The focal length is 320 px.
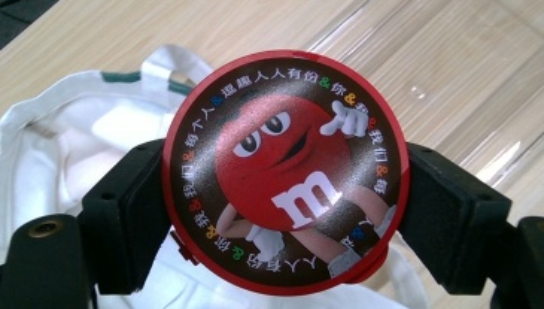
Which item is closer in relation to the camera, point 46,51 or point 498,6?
point 498,6

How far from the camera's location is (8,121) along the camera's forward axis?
236 mm

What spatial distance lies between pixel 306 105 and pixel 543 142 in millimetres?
320

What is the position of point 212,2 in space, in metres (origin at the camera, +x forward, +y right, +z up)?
(0.349, -0.065, 0.164)

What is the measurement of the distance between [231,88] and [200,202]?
1.26 inches

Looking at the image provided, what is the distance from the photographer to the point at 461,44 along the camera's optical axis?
0.324 m

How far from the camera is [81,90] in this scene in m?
0.261

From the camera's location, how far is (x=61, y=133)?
0.303m

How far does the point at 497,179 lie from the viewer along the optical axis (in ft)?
0.977

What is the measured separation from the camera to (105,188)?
7.1cm

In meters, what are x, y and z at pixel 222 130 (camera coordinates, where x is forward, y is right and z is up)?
(0.088, -0.013, 0.006)

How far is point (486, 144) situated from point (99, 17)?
419 mm

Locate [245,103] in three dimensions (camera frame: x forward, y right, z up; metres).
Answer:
(0.088, -0.007, 0.014)

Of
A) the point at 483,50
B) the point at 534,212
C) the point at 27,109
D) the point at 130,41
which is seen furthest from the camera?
the point at 130,41

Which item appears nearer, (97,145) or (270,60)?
(270,60)

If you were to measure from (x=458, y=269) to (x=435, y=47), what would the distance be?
0.305 meters

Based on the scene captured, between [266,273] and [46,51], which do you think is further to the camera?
[46,51]

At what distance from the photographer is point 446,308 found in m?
0.280

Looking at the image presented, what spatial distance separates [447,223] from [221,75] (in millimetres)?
68

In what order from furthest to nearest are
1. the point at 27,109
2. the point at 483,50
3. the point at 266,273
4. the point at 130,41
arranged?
the point at 130,41 → the point at 483,50 → the point at 27,109 → the point at 266,273

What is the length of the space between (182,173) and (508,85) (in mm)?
343

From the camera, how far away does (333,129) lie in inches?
3.46

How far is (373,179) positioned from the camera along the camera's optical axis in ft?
0.287
